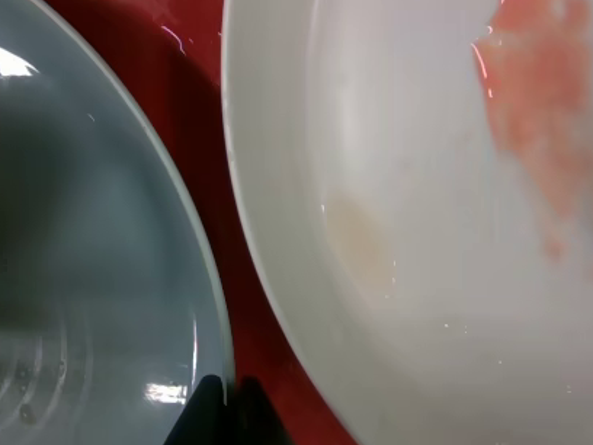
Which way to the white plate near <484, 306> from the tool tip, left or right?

Looks like right.

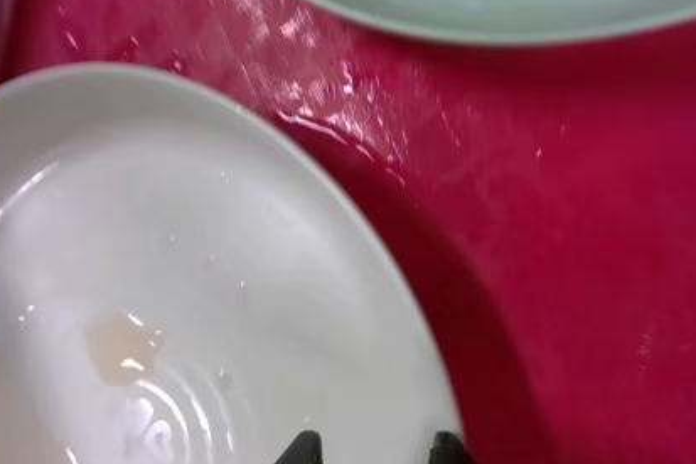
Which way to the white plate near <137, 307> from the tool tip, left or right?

Looks like left.

